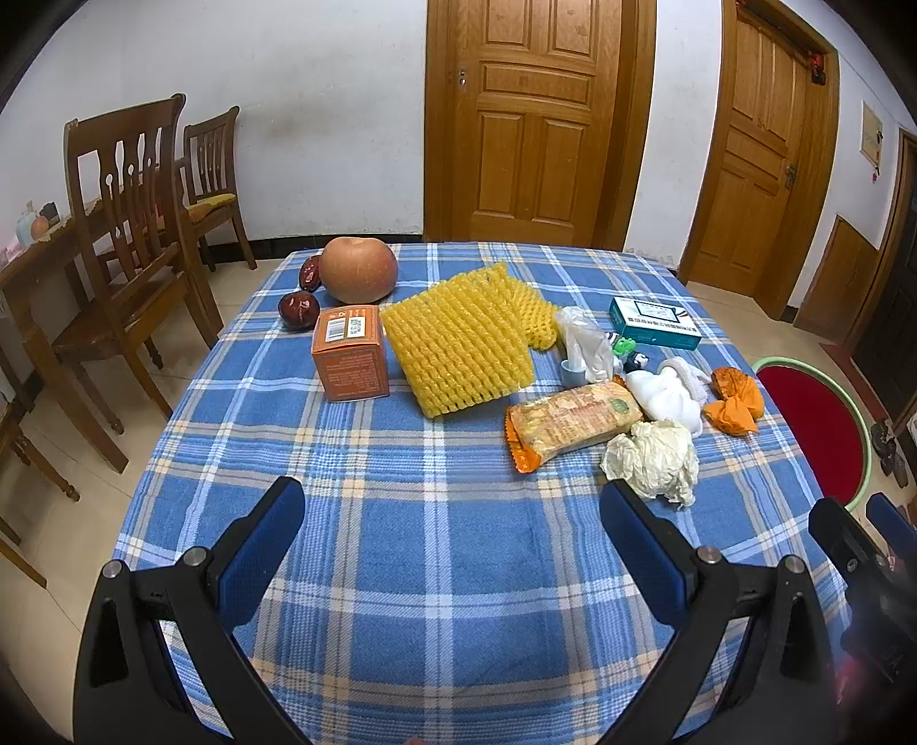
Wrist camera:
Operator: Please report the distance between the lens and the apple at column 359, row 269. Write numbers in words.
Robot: twenty-nine centimetres
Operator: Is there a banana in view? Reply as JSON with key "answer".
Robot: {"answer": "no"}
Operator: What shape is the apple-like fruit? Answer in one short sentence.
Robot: The fruit is round.
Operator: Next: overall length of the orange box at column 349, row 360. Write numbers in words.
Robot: seven centimetres
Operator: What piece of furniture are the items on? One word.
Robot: Table
